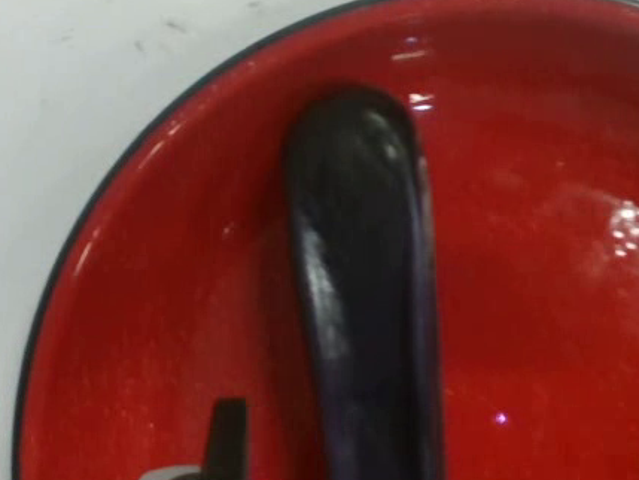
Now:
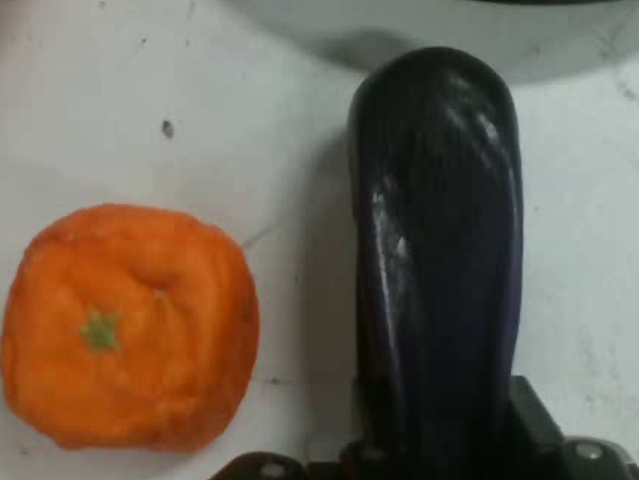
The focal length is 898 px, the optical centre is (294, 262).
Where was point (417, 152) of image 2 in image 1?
moved
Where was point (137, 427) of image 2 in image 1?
out of view
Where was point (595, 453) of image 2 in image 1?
on the gripper
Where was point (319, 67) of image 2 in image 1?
out of view
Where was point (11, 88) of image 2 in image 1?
out of view
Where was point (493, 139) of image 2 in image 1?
moved
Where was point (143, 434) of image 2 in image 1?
out of view
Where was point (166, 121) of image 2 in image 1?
out of view
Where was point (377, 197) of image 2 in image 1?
moved
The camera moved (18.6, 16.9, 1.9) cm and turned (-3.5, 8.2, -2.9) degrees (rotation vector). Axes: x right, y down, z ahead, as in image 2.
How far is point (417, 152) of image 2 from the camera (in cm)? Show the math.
Same point in image 1: it moved, so can't triangulate
Depth by eye: about 17.4 cm
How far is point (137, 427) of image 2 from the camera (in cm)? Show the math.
Same point in image 1: out of view, so can't triangulate
Depth by eye: about 18.7 cm
